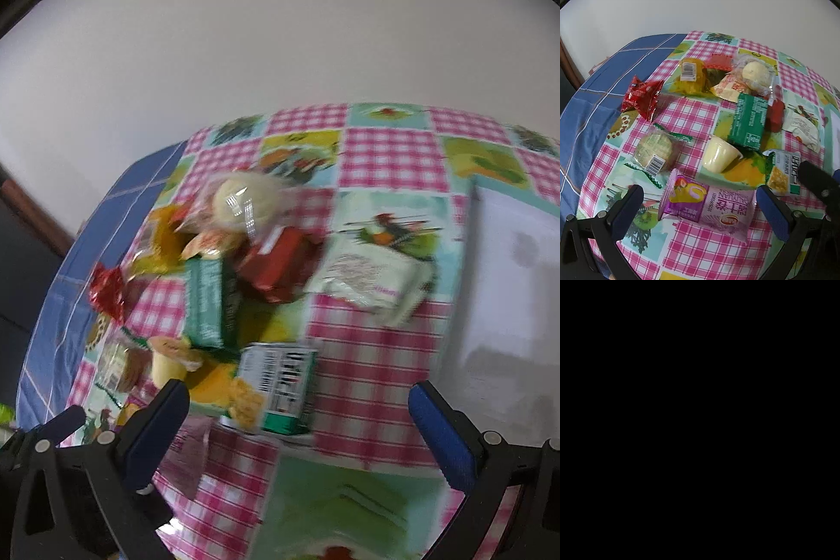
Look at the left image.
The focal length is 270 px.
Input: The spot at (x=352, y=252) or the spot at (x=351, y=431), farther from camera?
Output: The spot at (x=352, y=252).
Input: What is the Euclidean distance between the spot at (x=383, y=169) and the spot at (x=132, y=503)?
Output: ~319 mm.
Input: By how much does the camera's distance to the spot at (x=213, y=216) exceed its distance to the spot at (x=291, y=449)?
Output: ~79 mm.
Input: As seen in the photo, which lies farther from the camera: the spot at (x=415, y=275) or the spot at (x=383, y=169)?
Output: The spot at (x=383, y=169).
